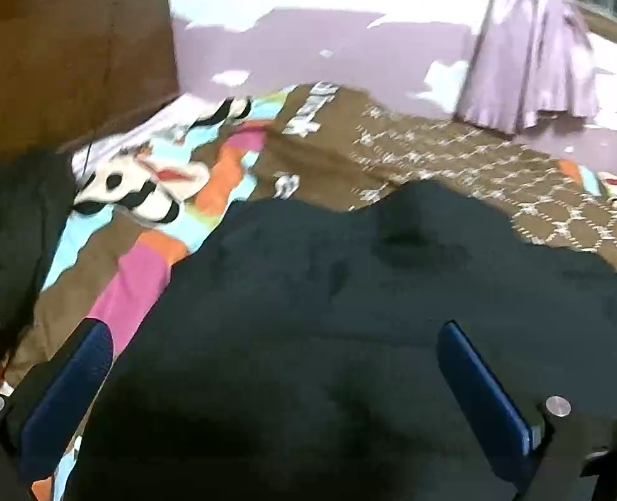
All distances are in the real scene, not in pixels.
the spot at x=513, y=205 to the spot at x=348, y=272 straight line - 0.537 m
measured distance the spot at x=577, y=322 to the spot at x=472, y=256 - 0.096 m
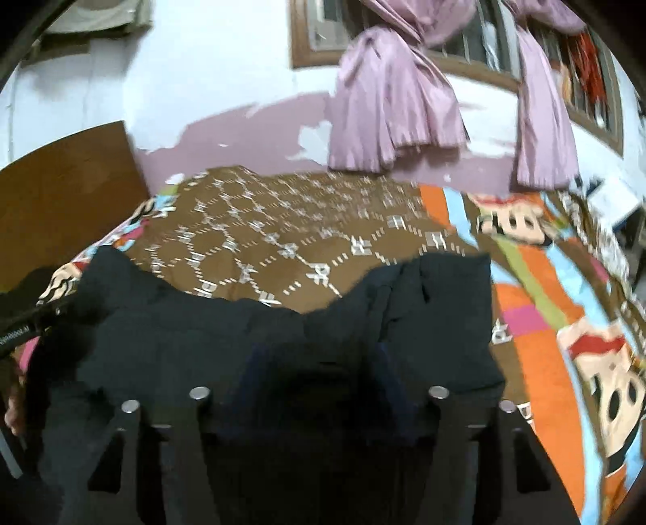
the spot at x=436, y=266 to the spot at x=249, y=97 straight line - 0.976 m
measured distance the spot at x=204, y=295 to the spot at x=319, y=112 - 0.800 m
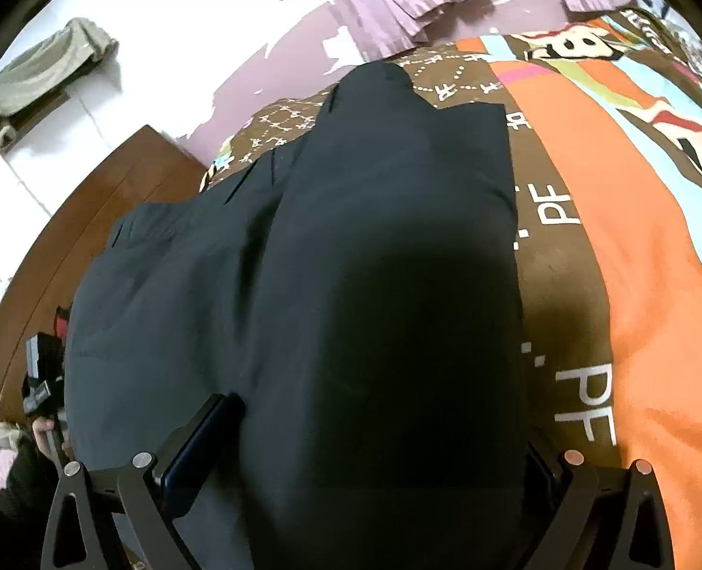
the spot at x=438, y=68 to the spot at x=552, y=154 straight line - 0.264 m
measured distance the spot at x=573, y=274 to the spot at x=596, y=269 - 0.012 m
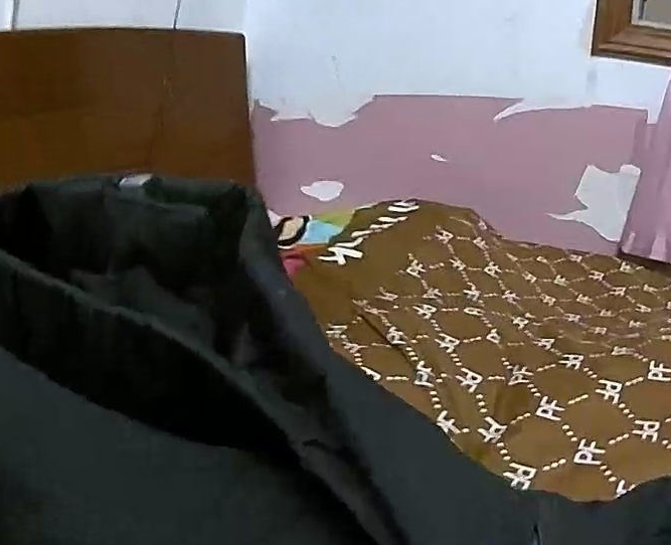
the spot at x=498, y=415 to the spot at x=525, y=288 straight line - 0.436 m
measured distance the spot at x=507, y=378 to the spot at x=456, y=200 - 0.802 m
